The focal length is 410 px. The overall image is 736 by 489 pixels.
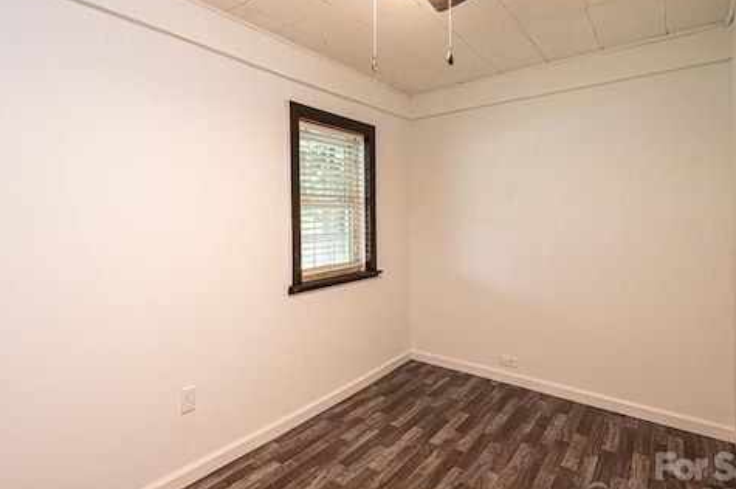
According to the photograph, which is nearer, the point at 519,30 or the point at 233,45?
the point at 233,45

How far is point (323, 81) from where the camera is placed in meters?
2.89

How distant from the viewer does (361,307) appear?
344 cm

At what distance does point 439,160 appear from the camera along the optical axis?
3.88 metres

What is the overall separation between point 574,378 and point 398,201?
1961mm

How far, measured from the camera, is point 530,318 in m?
3.53

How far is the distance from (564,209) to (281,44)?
8.00 feet

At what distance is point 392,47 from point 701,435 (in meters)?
3.22

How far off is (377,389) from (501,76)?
2.79 meters

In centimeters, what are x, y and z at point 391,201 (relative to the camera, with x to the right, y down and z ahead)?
(19, -41, 379)

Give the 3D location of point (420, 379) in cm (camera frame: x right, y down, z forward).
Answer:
(42, 114, 368)

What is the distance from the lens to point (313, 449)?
100 inches

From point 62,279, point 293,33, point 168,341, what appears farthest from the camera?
point 293,33

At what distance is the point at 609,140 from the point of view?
314 centimetres

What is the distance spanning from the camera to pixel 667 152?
2.96 m

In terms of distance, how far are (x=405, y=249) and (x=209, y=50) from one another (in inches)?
99.4

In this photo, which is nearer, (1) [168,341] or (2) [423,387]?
(1) [168,341]

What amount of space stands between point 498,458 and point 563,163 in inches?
84.6

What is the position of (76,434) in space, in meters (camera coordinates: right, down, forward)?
(-1.28, 0.83, 1.70)

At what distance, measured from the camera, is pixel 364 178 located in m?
3.48

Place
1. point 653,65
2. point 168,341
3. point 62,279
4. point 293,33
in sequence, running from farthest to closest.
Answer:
1. point 653,65
2. point 293,33
3. point 168,341
4. point 62,279

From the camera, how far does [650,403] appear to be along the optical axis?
3139mm
